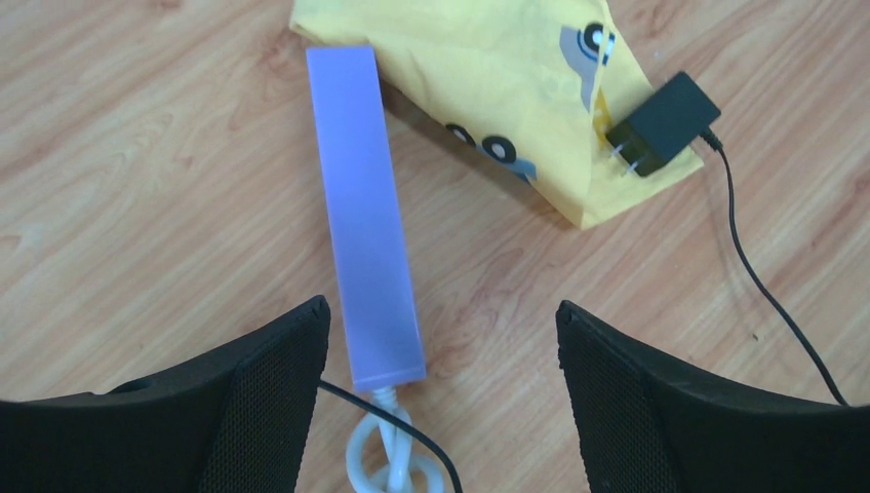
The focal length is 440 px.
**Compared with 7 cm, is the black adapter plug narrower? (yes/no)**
Yes.

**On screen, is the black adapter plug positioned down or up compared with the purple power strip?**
up

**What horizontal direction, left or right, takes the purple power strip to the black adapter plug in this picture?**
right

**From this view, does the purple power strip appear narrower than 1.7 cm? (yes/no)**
No.

